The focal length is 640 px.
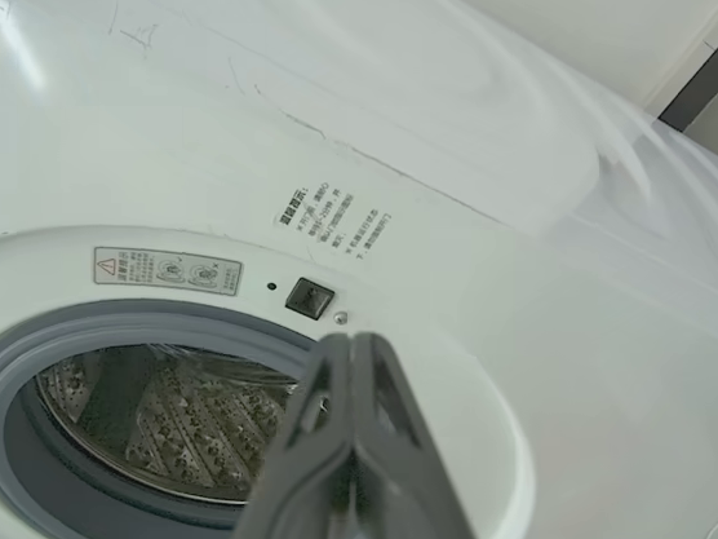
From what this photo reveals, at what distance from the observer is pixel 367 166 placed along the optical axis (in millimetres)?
294

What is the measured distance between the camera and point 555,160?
0.443 m

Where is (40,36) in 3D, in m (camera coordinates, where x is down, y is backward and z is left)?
(-0.096, -0.264, 0.131)

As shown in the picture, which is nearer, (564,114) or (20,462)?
(20,462)

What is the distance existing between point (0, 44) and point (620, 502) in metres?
0.454

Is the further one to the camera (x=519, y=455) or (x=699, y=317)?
(x=519, y=455)

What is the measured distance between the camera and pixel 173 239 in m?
0.341

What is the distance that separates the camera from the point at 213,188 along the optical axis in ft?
0.988

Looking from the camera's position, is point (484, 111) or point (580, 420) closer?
point (580, 420)

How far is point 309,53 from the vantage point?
35.3 cm

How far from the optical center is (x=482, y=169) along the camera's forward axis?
0.354 meters

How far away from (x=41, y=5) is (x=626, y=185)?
0.405 meters

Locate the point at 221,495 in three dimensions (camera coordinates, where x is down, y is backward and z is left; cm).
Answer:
(23.9, -65.6, 14.7)

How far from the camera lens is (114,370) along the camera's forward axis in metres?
0.768

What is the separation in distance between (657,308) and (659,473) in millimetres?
147

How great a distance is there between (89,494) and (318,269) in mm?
375

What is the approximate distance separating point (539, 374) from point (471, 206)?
0.393 feet

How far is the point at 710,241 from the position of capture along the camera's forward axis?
0.496 m

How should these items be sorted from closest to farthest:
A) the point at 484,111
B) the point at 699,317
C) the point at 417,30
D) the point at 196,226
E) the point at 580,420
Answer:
the point at 196,226 → the point at 699,317 → the point at 580,420 → the point at 484,111 → the point at 417,30

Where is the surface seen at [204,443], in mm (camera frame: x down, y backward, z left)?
(229, -819, 205)

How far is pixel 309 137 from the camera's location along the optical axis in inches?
11.32

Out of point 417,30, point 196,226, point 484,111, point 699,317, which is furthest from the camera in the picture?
point 417,30

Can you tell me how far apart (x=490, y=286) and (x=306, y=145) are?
0.392 ft
